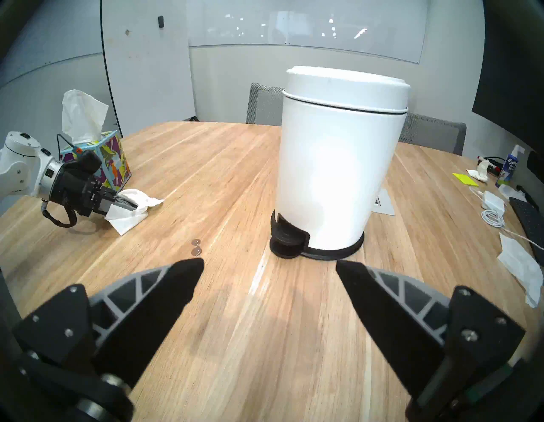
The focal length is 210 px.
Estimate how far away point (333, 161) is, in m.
0.245
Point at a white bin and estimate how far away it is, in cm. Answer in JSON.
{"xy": [342, 120], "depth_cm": 21.6}
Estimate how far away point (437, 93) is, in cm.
193.7
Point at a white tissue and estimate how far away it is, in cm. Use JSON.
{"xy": [84, 113], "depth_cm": 38.1}
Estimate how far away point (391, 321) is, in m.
0.067
